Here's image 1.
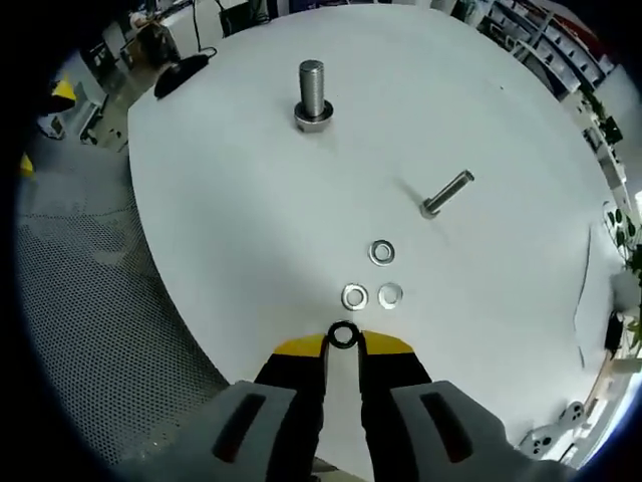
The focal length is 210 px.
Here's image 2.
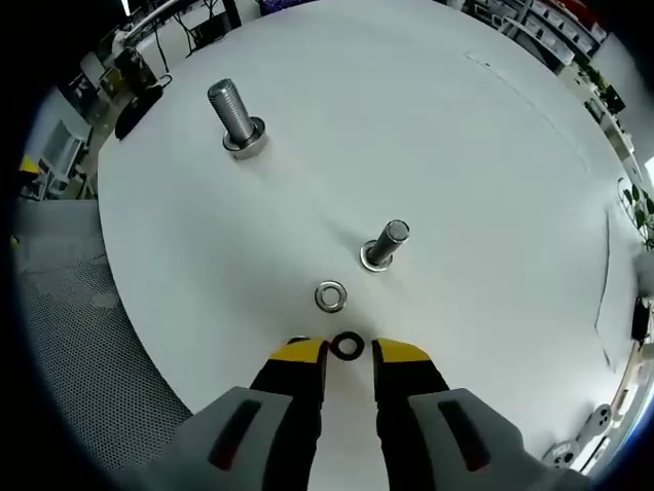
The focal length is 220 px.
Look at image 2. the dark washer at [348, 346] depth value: 4.8 inches
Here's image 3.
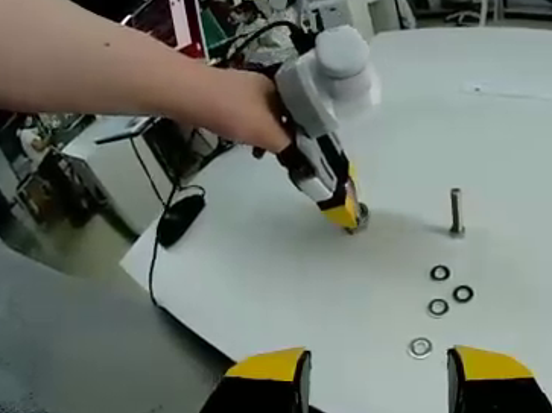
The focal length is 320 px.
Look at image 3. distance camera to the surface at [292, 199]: 18.3 inches
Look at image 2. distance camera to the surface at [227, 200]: 5.9 inches
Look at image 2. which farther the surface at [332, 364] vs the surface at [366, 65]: the surface at [366, 65]
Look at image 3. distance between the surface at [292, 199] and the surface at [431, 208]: 7.8 inches
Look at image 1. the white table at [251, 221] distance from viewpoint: 6.3 inches
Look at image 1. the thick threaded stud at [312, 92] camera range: 5.4 inches
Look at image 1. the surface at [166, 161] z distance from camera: 6.8 inches
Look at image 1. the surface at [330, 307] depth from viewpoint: 5.8 inches
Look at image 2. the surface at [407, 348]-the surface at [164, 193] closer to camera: the surface at [407, 348]
